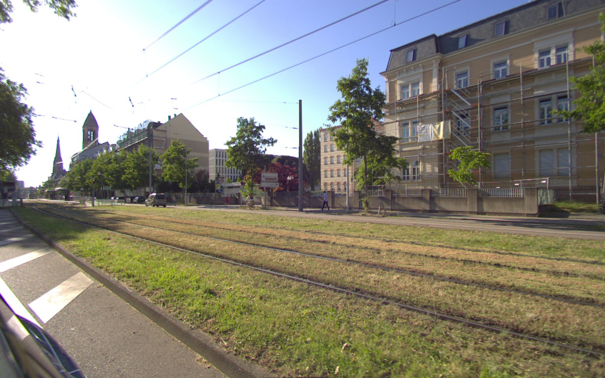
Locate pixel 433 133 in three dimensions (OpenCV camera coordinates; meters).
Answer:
(13.57, -5.27, 31.44)

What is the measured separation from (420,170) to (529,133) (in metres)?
12.4

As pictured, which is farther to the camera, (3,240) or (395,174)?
(395,174)

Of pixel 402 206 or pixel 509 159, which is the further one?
pixel 509 159

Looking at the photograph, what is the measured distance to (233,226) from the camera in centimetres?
1327

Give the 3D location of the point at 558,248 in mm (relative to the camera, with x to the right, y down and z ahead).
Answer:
(6171, 1394, 7439)

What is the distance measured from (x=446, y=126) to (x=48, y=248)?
3144cm

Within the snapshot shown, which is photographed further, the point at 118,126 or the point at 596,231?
the point at 118,126

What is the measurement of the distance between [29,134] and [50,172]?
680 centimetres

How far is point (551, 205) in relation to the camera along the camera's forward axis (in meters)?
23.7

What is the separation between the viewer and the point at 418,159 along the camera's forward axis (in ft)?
111

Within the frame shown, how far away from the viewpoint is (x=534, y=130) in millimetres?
27020

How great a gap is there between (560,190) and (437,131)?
10.9m

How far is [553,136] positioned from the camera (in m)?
25.9

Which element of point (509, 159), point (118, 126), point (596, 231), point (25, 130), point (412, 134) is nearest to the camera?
point (596, 231)

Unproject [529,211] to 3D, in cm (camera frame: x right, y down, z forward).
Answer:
(1463, 144, 1987)

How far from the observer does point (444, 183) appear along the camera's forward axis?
30.6 meters

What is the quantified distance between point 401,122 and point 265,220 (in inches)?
959

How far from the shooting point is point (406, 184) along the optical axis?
3476cm

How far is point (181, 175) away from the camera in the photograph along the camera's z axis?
48552 millimetres

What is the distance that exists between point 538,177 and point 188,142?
71718mm

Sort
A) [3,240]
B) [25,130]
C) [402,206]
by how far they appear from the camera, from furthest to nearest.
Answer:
[25,130], [402,206], [3,240]

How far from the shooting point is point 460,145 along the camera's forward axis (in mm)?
31421
